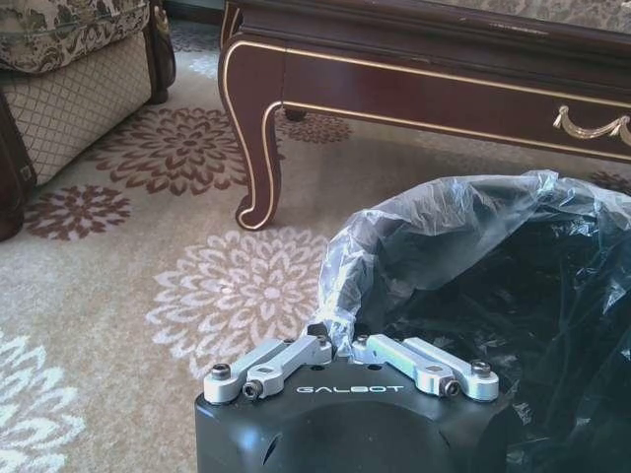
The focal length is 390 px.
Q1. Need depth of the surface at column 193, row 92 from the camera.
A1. Close to 60.7 in.

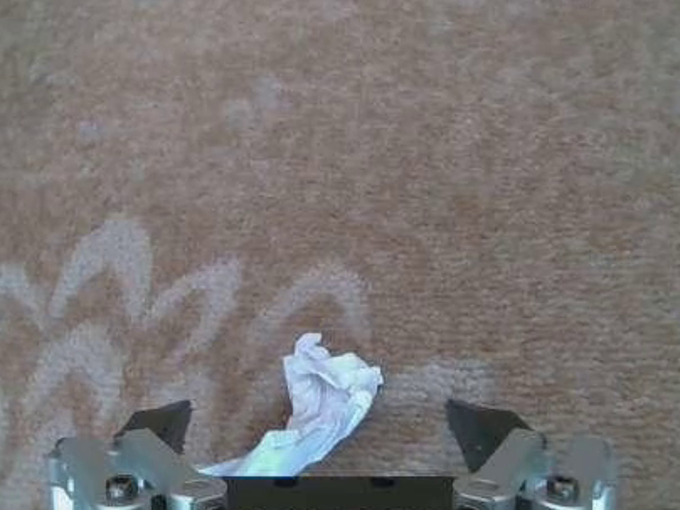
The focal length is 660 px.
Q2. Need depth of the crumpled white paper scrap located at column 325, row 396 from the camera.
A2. Close to 8.6 in.

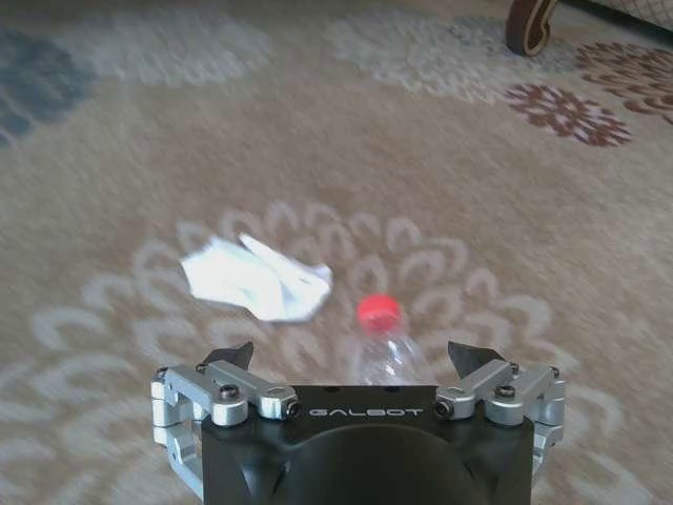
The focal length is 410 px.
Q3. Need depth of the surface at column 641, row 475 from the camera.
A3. Close to 11.4 in.

